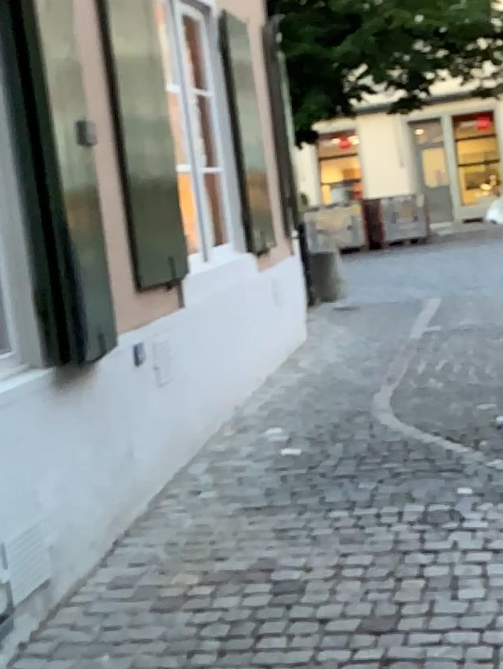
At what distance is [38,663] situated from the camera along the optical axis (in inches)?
145

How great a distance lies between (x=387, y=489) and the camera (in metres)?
5.01

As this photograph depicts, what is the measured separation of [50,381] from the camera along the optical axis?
434 centimetres

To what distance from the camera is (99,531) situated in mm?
4681

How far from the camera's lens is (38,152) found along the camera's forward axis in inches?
169

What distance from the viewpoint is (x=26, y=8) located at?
423 centimetres

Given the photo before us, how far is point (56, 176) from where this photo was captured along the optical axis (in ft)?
14.4

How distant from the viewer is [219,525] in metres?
4.81
